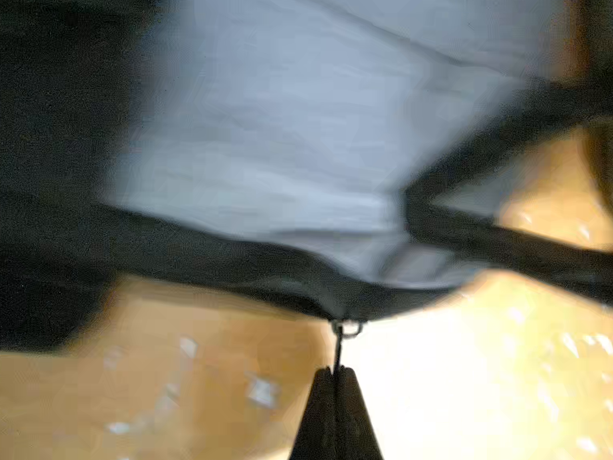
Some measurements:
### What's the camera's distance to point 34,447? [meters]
Point 34,447 sits about 0.091 meters away.

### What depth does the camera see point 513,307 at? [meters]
Depth: 0.122 meters.

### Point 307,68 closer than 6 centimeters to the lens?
No

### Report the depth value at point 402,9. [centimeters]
Approximately 9.1 centimeters.

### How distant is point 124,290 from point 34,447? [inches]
Approximately 2.0 inches.

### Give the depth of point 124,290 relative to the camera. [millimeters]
The camera is 94 millimeters from point 124,290.

